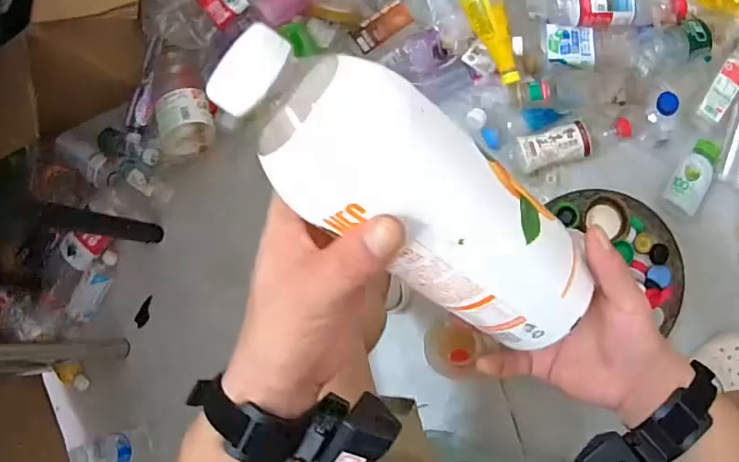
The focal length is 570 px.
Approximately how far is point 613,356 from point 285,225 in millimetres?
220

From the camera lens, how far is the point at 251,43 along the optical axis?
23.6 centimetres

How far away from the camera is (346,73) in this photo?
0.776ft

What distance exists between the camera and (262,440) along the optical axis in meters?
0.278

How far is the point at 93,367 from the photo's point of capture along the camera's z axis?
3.384ft

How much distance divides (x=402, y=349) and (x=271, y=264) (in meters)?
0.681

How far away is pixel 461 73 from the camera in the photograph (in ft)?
2.894

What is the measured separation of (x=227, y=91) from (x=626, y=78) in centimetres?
72.6

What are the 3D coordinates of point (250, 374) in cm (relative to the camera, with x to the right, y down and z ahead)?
(-6.0, 7.2, 27.6)

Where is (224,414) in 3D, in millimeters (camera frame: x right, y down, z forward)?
(-77, 97, 281)

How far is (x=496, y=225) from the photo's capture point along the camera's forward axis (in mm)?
270

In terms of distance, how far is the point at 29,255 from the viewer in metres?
1.015

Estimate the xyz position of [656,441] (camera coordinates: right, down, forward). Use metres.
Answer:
(0.189, 0.141, 0.323)

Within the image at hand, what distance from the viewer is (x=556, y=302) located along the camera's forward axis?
30.8 cm

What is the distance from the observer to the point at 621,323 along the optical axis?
1.044ft
